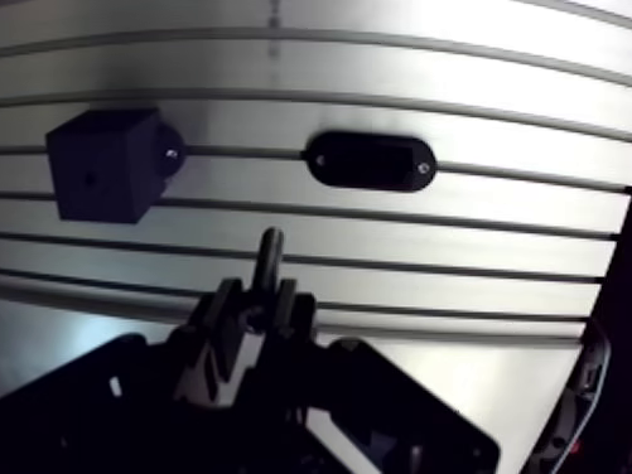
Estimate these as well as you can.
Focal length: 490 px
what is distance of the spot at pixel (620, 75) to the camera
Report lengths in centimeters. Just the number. 34
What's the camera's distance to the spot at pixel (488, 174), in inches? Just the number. 15
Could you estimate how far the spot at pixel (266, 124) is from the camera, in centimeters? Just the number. 38
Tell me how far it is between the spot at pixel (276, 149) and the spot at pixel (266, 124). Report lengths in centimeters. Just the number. 3
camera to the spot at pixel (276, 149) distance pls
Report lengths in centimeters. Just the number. 40
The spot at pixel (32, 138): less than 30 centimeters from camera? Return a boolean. False
